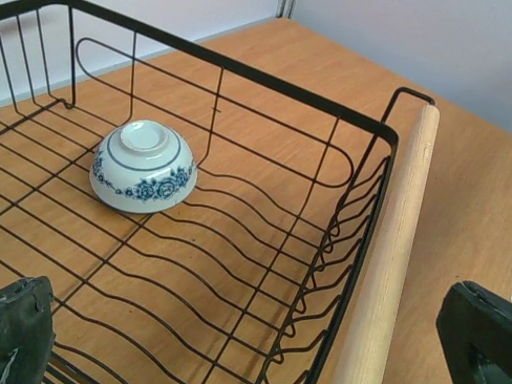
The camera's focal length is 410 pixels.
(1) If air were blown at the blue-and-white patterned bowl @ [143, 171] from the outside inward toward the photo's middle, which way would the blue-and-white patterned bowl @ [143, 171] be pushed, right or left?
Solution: right
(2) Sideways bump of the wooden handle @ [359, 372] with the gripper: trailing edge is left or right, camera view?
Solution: left
